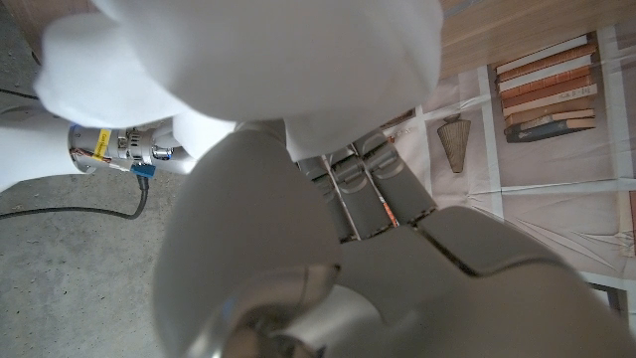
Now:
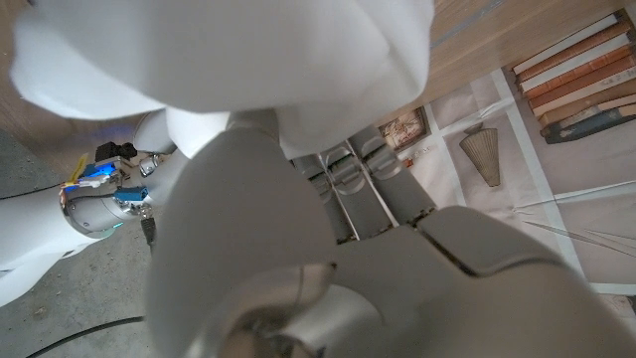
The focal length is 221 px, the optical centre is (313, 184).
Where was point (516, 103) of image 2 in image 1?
[491, 101]
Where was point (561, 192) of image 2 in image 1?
[507, 185]
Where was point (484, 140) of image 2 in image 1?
[458, 130]
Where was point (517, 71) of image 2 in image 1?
[499, 71]
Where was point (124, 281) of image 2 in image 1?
[104, 199]
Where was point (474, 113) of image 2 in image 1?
[455, 104]
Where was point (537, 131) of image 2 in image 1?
[501, 129]
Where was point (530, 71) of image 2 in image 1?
[509, 73]
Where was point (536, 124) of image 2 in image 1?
[502, 123]
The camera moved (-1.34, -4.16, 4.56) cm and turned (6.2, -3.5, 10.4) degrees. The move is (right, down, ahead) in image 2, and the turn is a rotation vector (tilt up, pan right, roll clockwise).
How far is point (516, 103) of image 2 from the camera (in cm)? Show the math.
Same point in image 1: (491, 101)
Lens distortion: small, but non-square pixels can throw off triangulation
Depth ≈ 45.8 cm
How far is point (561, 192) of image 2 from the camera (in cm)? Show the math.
Same point in image 1: (507, 185)
Lens distortion: small
With the camera's turn undone = (507, 185) rotated by (-6.2, 3.5, -10.4) degrees = (531, 171)
Shift in x = 531 − 561 = -30 px
Pixels from centre = 531 − 313 = 218 px
Depth = (focal length × move right − pixels from centre × move ahead) ÷ shift = (221 × (-1.34) − 218 × 4.56) ÷ (-30) = (-296.14 − 994.08) ÷ (-30) = -1290.22 ÷ (-30) = 43.0 cm
